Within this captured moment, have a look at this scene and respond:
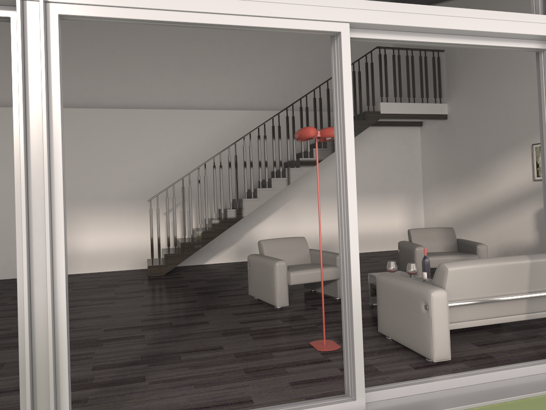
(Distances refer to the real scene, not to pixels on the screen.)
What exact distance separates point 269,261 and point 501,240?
16.2 ft

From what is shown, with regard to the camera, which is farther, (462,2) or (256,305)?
(462,2)

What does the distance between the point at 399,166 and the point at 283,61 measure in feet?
11.5

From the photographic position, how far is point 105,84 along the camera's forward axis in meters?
9.72

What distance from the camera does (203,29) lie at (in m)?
10.3

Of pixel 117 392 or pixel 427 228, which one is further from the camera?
pixel 427 228

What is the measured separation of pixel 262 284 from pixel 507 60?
5.78 m

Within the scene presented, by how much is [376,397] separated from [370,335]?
1385mm

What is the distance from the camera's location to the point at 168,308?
5.48 m

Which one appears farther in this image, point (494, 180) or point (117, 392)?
point (494, 180)

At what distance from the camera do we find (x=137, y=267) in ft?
28.9

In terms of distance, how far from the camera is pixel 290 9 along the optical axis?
261 centimetres

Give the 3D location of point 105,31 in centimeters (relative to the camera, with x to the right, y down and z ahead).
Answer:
(-345, -320, 975)

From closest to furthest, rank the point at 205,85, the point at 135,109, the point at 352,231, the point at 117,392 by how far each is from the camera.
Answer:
the point at 352,231 < the point at 117,392 < the point at 135,109 < the point at 205,85

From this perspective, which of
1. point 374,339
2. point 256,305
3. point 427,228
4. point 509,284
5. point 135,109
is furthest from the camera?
point 135,109

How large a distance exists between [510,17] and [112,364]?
12.2 feet

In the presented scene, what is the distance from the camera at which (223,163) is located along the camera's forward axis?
30.5 ft

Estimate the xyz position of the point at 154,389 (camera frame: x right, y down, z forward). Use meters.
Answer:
(-0.78, 1.34, 3.11)

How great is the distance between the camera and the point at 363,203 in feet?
33.1

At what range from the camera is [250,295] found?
5.85 meters

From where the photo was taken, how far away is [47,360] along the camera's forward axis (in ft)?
7.33

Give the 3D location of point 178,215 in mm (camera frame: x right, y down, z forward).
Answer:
(-1801, 549, 9040)

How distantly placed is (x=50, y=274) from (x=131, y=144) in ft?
22.8
